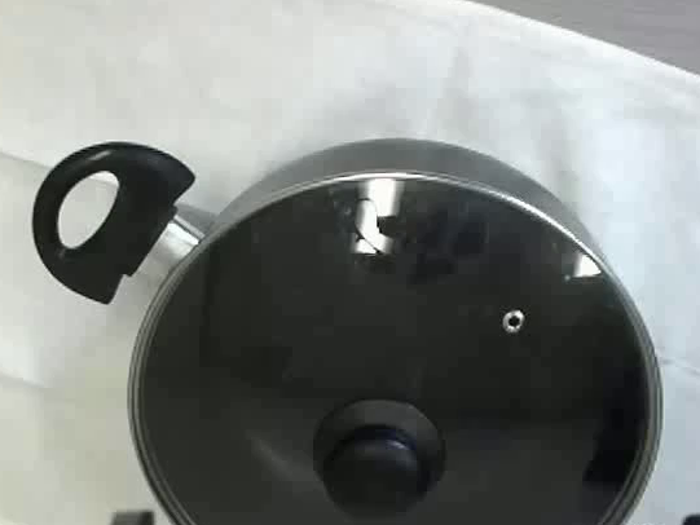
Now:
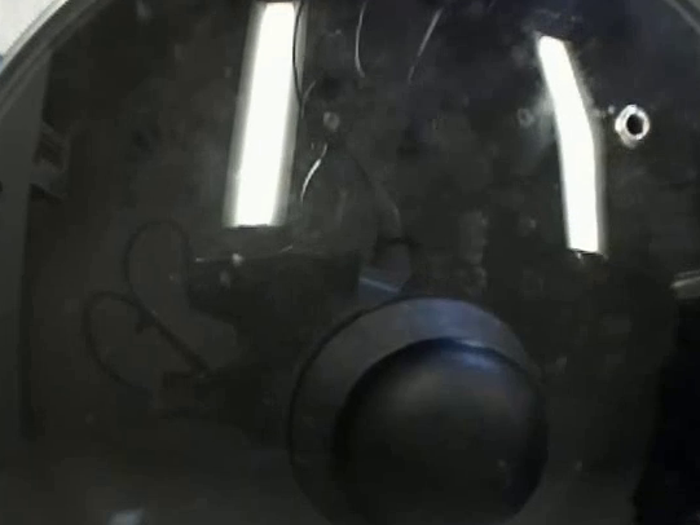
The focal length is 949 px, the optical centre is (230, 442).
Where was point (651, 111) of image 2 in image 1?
[526, 315]
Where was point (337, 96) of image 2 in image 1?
[353, 297]
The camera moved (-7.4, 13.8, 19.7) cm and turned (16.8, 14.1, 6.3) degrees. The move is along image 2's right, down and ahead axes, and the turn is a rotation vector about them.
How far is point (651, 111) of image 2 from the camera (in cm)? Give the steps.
In image 1: (526, 315)
Lens distortion: small
Corrected for the turn = (526, 315) rotated by (-16.8, -14.1, -6.3) degrees = (283, 578)
Disparity in y = 578 - 111 = 467 px
Pixels from centre = 578 - 442 = 136 px
Depth = (focal length × move down - pixels from centre × move ahead) / disparity = (949 × 13.8 - 136 × 19.7) / 467 = (13096.2 - 2679.2) / 467 = 10417 / 467 = 22.3 cm
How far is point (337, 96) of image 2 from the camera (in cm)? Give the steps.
In image 1: (353, 297)
Lens distortion: small
Corrected for the turn = (353, 297) rotated by (-16.8, -14.1, -6.3) degrees = (116, 579)
Disparity in y = 579 - 96 = 483 px
Pixels from centre = 579 - 442 = 137 px
Depth = (focal length × move down - pixels from centre × move ahead) / disparity = (949 × 13.8 - 137 × 19.7) / 483 = (13096.2 - 2698.9) / 483 = 10397.3 / 483 = 21.5 cm
